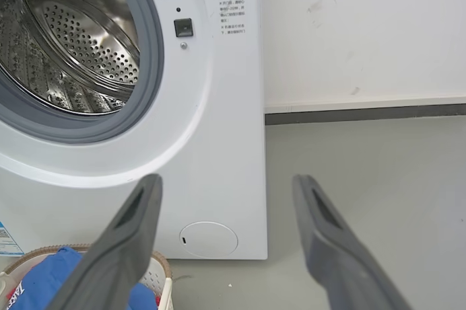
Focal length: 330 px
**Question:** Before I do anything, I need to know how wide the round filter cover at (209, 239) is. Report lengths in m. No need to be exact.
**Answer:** Something like 0.11 metres.

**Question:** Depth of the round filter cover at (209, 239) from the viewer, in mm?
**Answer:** I'd say 645 millimetres.

